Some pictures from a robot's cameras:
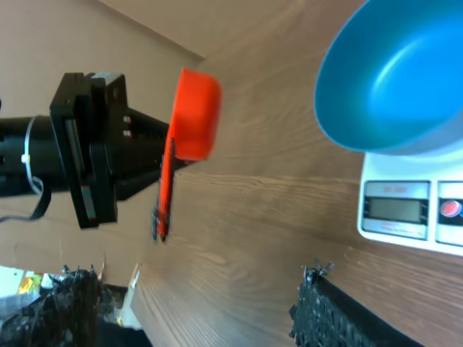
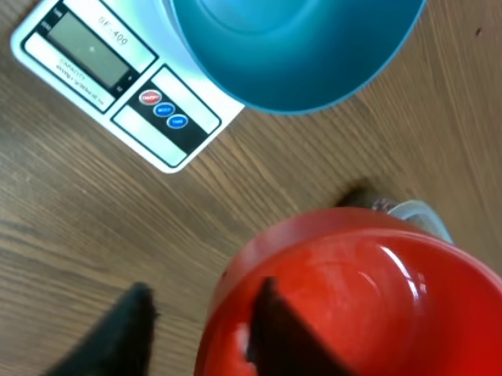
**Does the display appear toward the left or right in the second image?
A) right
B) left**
B) left

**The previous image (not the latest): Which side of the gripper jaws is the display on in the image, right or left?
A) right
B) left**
A) right

